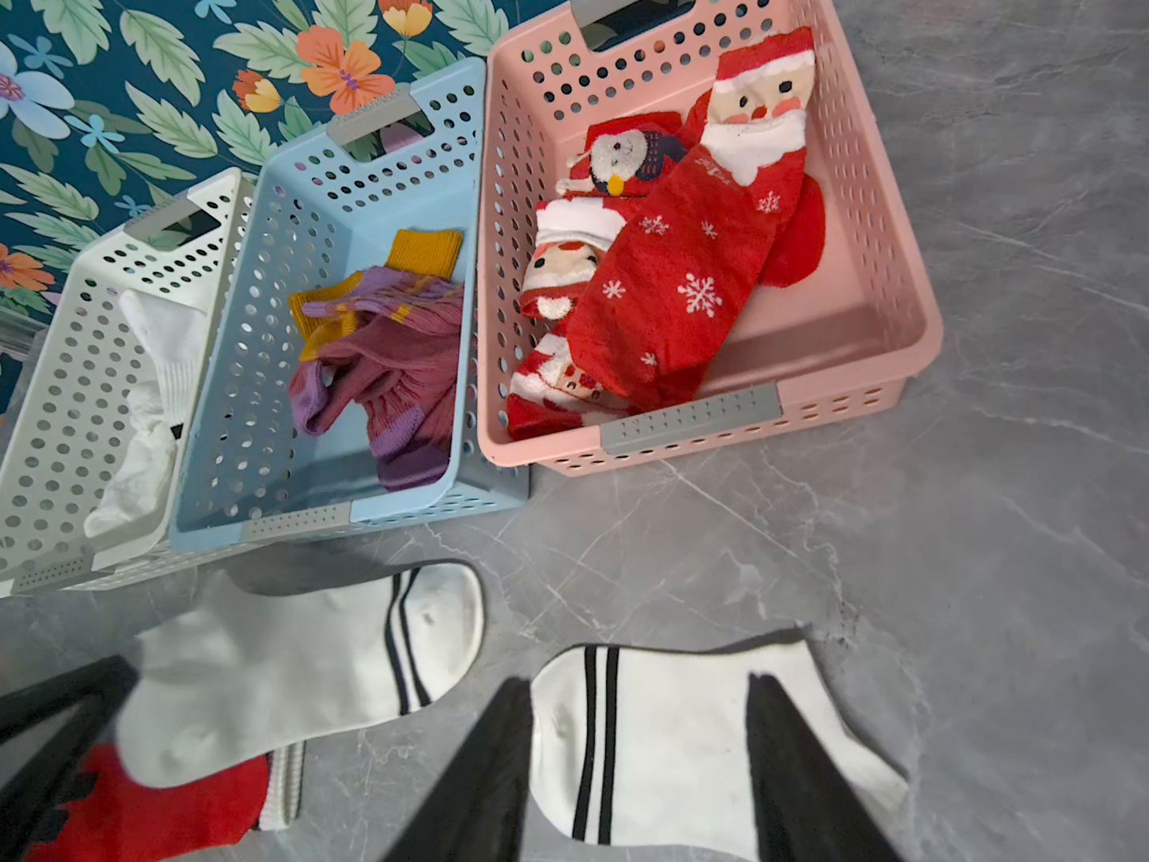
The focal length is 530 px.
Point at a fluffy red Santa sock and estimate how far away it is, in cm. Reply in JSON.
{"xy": [680, 270], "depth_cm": 29.3}
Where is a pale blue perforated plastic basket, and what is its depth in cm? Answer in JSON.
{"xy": [271, 483], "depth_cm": 37.6}
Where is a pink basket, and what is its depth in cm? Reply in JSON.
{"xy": [831, 339], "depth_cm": 30.0}
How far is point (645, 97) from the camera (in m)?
0.41
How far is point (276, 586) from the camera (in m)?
0.39
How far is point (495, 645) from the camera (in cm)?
31.2
